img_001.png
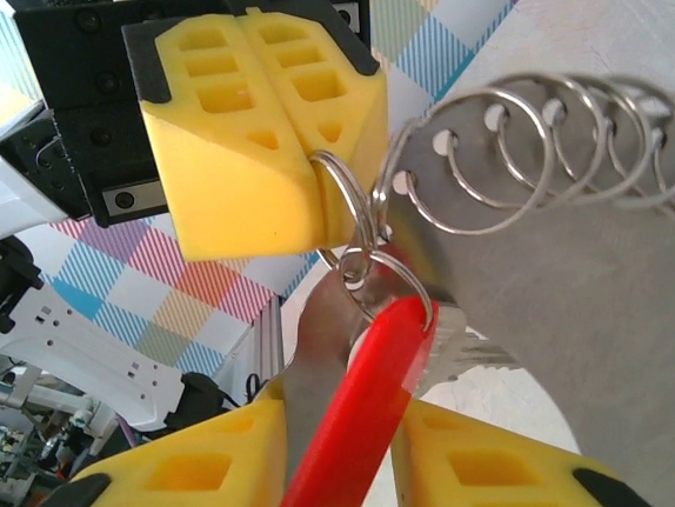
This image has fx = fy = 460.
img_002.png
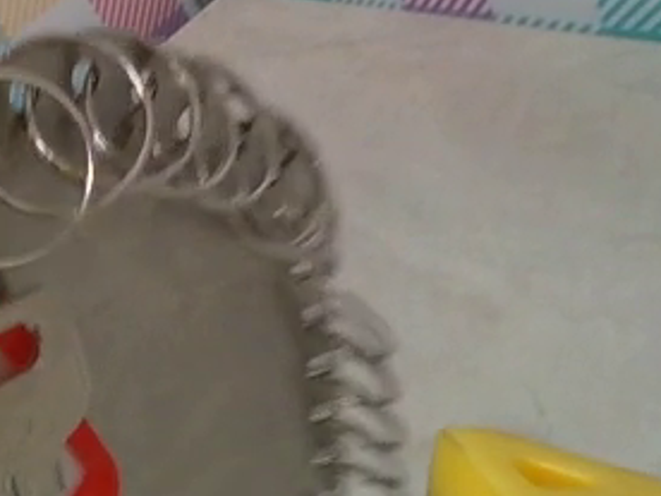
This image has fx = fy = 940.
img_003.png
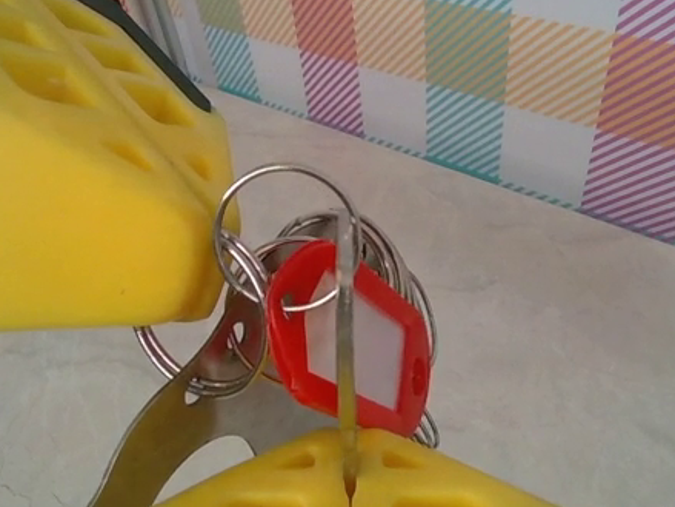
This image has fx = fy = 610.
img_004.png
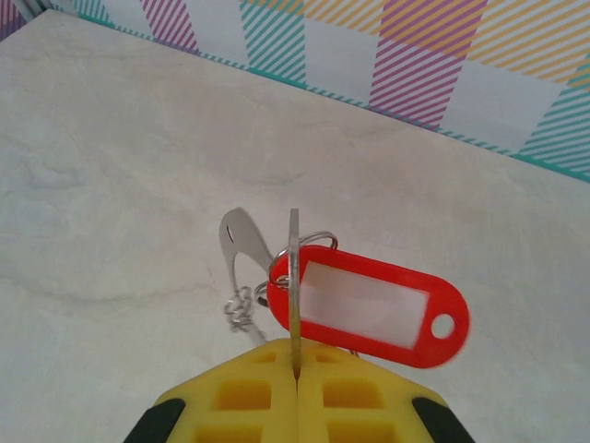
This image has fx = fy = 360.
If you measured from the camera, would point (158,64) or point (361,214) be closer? point (361,214)
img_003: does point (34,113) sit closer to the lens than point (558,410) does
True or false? True.
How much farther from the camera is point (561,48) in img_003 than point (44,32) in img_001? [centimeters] 38.5
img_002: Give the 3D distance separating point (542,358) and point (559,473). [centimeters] 39.3
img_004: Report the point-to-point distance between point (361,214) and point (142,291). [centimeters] 21.9
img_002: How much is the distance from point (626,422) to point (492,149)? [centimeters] 20.3
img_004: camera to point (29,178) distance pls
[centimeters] 40.9
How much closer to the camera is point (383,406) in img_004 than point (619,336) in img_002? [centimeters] 40.3
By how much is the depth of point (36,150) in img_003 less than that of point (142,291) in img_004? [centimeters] 26.6
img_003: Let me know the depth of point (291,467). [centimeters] 8.0
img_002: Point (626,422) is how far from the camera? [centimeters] 43.6
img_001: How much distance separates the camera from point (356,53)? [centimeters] 10.2
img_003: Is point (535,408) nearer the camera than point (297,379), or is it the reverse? point (297,379)
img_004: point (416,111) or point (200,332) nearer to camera point (200,332)
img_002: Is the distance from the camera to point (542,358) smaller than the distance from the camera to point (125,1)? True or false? True.
